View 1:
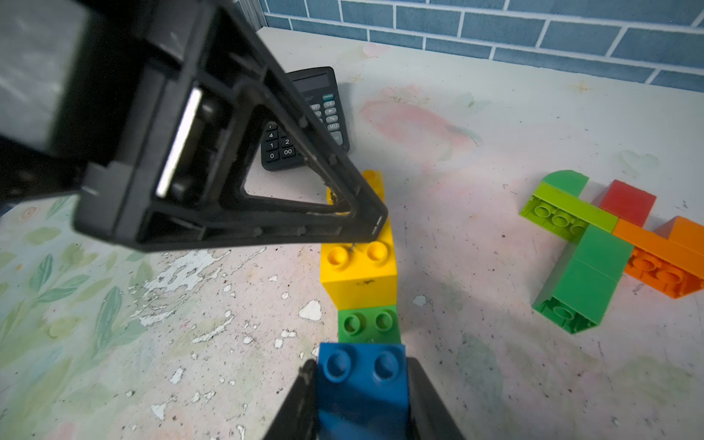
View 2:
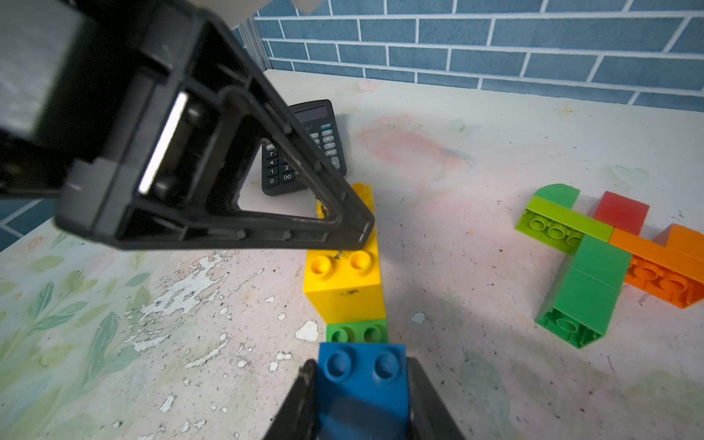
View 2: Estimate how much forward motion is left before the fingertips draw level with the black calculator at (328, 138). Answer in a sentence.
Counting only the direction the gripper points, the black calculator at (328, 138) is ahead of the jaw tips by 33.0 centimeters.

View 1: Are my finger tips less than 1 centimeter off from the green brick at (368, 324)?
No.

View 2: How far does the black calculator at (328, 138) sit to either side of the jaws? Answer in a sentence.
Relative to the jaws, the side-to-side position of the black calculator at (328, 138) is 4.5 centimeters to the left.

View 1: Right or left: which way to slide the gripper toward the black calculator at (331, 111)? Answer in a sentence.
Relative to the end effector, the black calculator at (331, 111) falls on the left.

